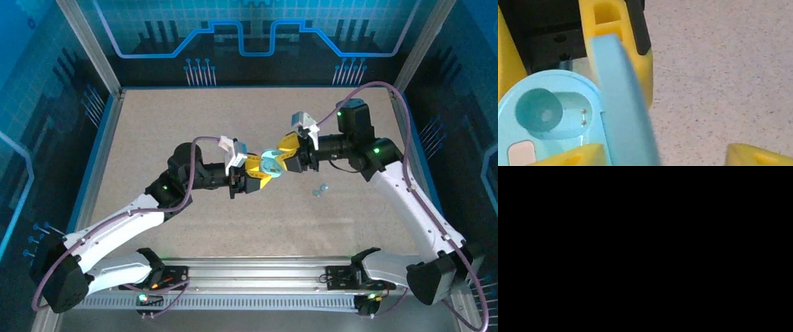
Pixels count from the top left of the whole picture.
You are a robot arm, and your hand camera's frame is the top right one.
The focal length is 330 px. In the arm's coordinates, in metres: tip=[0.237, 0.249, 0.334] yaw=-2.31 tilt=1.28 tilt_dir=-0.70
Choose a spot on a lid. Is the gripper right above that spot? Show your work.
Lid: at (630, 145)
Spot straight below the gripper: (665, 160)
Gap right in the image ≈ -0.006 m
Gap up in the image ≈ -0.004 m
Image right, in the arm's axes = (cos(yaw), sin(yaw)) = (cos(-2.31), sin(-2.31)) = (-0.674, -0.739)
Image up, in the arm's axes = (-sin(yaw), cos(yaw)) = (0.739, -0.674)
Move = gap right * image right + gap up * image up = -0.006 * (-0.674, -0.739) + (-0.004) * (0.739, -0.674) = (0.001, 0.007) m
Target = tip + move = (0.237, 0.249) + (0.001, 0.007) = (0.238, 0.256) m
Length of the move = sqrt(0.001^2 + 0.007^2) = 0.007 m
Lined up (within 0.02 m)? 0.007 < 0.02, so yes
